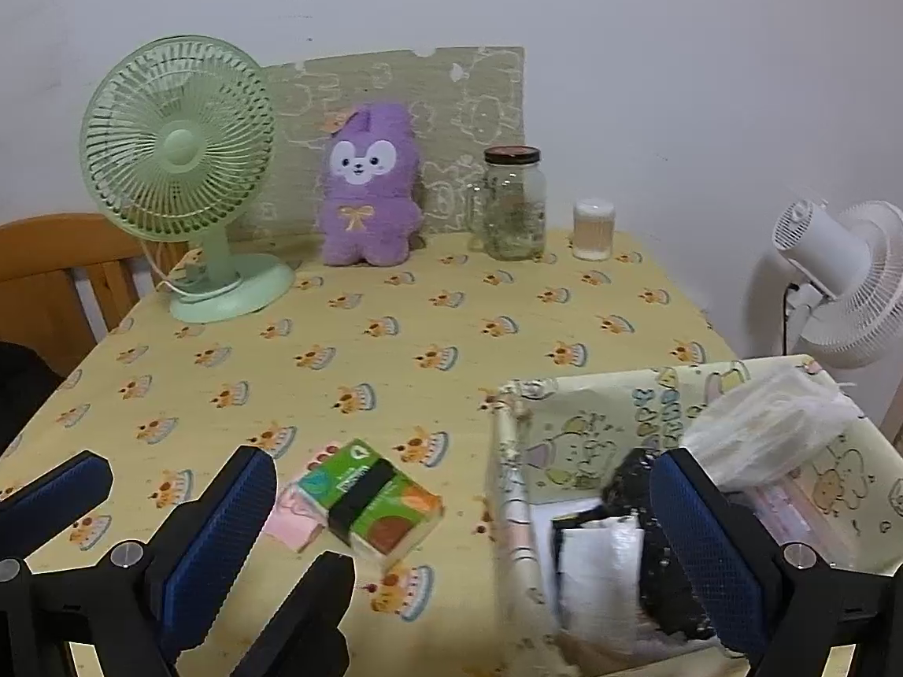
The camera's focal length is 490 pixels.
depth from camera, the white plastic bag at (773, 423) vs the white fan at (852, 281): closer
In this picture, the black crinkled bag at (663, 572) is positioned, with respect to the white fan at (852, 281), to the left.
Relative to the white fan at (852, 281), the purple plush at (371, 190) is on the left in the image.
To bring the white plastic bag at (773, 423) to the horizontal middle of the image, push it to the left.
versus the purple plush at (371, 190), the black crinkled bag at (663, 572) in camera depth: closer
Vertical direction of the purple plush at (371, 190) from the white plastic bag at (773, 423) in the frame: up
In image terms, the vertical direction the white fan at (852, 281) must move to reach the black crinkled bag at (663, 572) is down.
